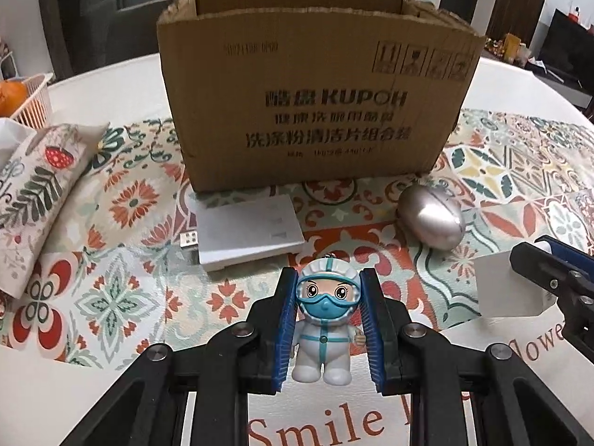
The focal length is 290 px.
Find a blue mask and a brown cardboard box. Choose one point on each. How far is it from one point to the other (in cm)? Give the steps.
Blue mask: at (325, 305), depth ≈ 9.7 cm
Brown cardboard box: at (288, 83), depth ≈ 17.1 cm
Gap across the image ≈ 11.5 cm
Depth gap = 17.1 - 9.7 = 7.4 cm
Distance = sqrt(gap across the image^2 + depth gap^2) = sqrt(11.5^2 + 7.4^2) = 13.7 cm
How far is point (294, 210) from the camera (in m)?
0.21
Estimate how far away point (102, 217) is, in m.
0.20
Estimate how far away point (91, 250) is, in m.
0.18
